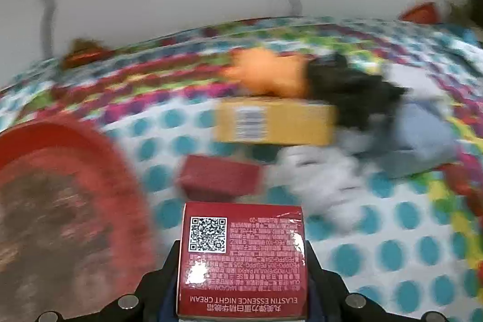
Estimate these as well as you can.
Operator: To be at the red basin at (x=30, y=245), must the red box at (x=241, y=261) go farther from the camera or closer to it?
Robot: farther
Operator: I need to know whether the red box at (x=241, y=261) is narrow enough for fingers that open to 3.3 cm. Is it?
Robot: nope
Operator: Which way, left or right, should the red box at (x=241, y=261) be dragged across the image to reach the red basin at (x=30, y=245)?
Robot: left
